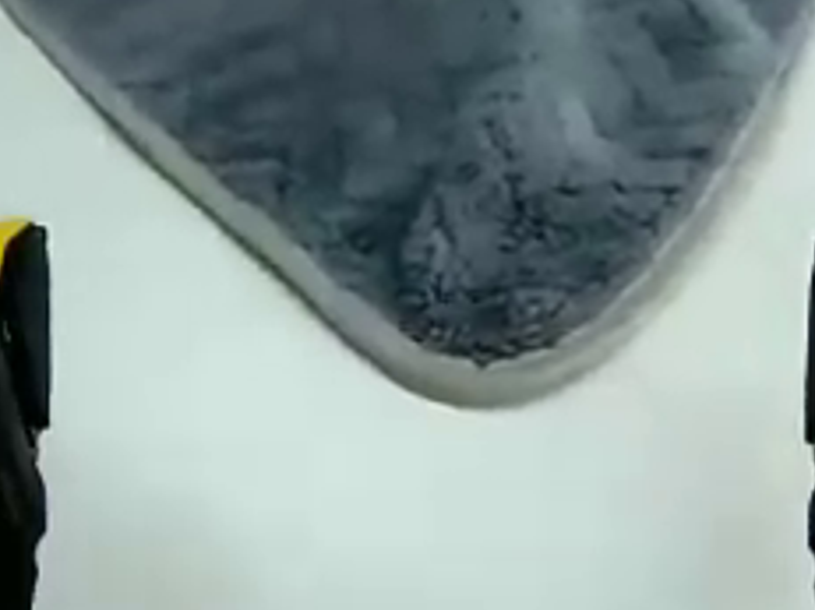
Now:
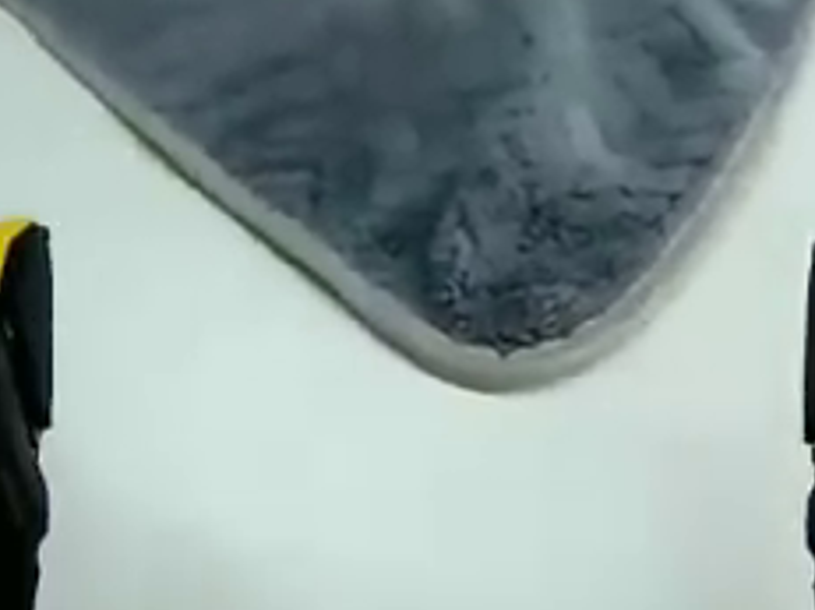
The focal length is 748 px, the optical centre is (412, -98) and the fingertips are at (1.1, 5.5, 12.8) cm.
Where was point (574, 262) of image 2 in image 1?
[561, 263]
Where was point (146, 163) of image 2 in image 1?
[115, 149]
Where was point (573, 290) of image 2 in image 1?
[559, 296]
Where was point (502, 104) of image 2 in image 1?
[488, 86]
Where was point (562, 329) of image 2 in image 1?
[546, 339]
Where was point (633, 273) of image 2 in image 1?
[625, 276]
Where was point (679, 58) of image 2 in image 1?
[676, 37]
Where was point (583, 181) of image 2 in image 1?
[572, 176]
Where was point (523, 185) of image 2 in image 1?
[507, 178]
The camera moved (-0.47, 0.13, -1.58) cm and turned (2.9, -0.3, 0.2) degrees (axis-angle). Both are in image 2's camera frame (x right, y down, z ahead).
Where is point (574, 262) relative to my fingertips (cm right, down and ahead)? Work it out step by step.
Same point in image 1: (561, 263)
Lens distortion: large, but it mostly cancels out here
Without the rotation = (561, 263) rotated by (-2.9, 0.3, -0.2) degrees = (570, 311)
Disparity in y = 311 - 262 = 49 px
Pixels from centre = 311 - (-98) = 409 px
Depth = (focal length · move down - pixels from centre · move ahead) / disparity = (748 · 0.13 - 409 · (-1.58)) / 49 = (97.24 - (-646.22)) / 49 = 743.46 / 49 = 15.2 cm
Right of the camera ≈ 3.7 cm
Down from the camera ≈ 8.1 cm
Offset = (right, down, depth) - fingertips = (3.7, 8.1, 15.2) - (1.1, 5.5, 12.8) = (2.6, 2.6, 2.4) cm
Would the fingertips close on that exact spot? no
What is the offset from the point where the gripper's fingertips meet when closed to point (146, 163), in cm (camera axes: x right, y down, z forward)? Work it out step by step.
Same point in image 1: (115, 149)
Lens distortion: too large to triangulate
Estimated depth ≈ 22.1 cm
Right of the camera ≈ -8.6 cm
Down from the camera ≈ 8.5 cm
Offset = (right, down, depth) - fingertips = (-8.6, 8.5, 22.1) - (1.1, 5.5, 12.8) = (-9.7, 3.0, 9.3) cm
Would the fingertips close on that exact spot? no
